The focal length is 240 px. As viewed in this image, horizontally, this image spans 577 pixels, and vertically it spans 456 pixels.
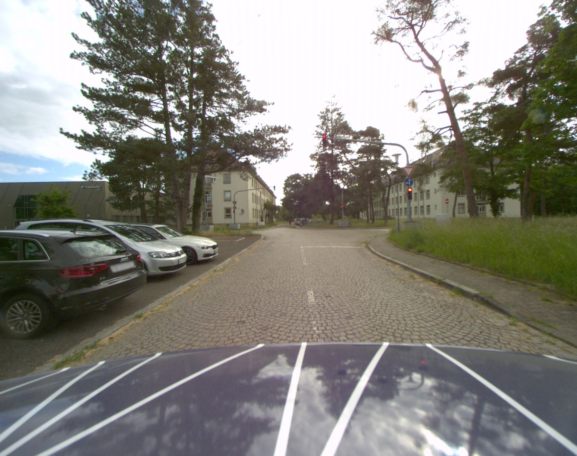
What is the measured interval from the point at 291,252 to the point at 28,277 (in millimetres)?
9332

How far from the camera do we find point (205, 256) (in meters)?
8.91

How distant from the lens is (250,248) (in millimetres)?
14876

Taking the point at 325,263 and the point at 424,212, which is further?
the point at 424,212

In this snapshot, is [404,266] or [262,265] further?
[262,265]

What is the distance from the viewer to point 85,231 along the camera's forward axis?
650 centimetres

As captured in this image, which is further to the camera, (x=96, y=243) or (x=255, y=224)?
(x=255, y=224)

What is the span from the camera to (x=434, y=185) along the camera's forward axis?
168 feet

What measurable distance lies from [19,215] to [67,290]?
230ft

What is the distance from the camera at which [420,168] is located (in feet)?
61.9

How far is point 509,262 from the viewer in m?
5.51

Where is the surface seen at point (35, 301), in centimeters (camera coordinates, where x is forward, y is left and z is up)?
(335, 321, -93)

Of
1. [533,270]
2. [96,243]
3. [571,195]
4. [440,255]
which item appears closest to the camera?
[96,243]

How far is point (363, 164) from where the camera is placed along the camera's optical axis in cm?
3667

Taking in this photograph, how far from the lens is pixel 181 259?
735 centimetres

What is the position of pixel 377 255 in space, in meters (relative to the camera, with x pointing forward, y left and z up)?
(10.40, -3.96, -1.19)

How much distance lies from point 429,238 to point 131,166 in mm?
23937

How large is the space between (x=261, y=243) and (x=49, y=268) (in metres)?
14.6

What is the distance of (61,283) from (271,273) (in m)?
4.88

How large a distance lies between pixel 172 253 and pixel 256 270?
8.35 feet

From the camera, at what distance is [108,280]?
13.5ft

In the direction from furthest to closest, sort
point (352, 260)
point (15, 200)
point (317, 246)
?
point (15, 200) > point (317, 246) > point (352, 260)

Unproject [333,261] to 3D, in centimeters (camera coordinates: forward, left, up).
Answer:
(945, -180, -131)
